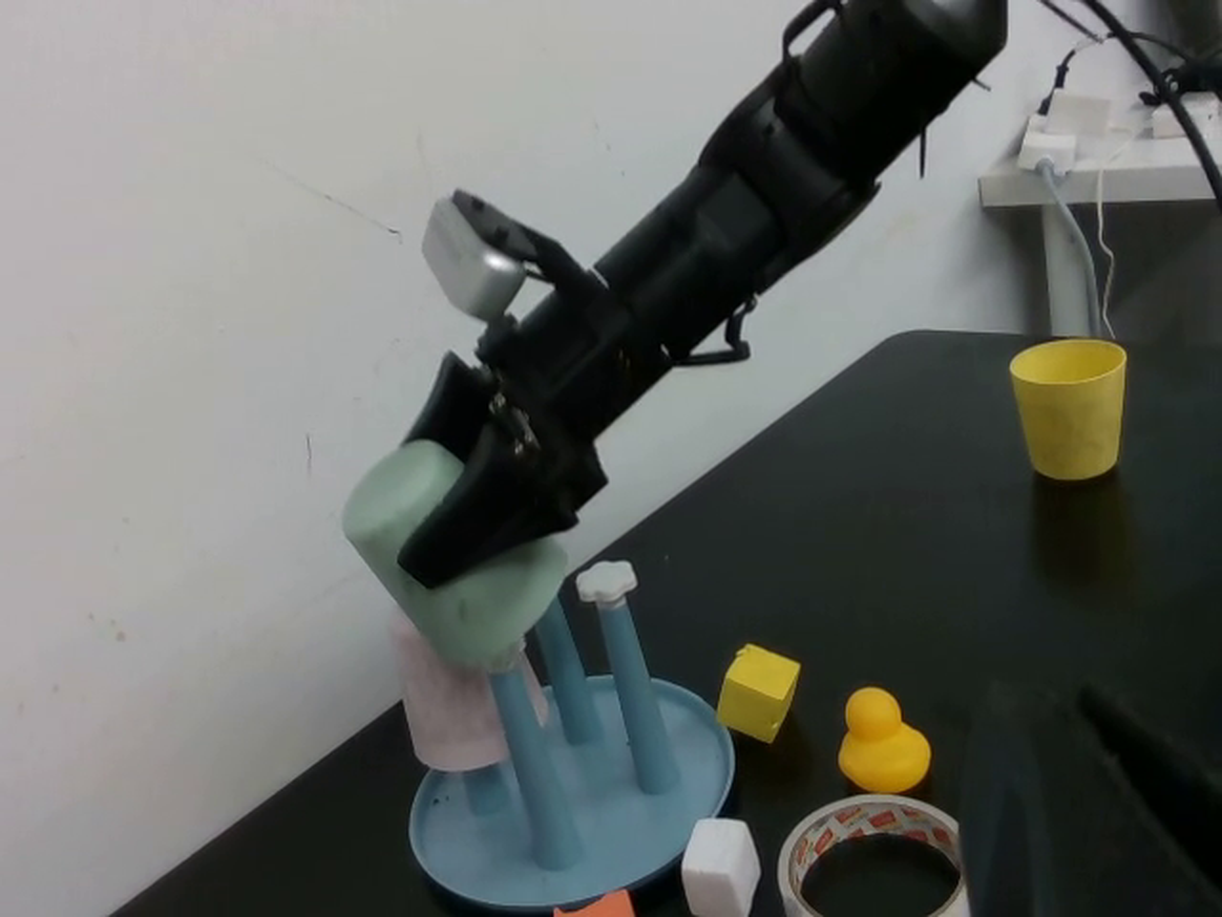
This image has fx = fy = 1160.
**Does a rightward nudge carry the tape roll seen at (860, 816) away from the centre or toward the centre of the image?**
away from the centre

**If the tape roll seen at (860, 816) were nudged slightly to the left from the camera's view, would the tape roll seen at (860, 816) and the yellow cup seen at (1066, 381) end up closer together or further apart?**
further apart

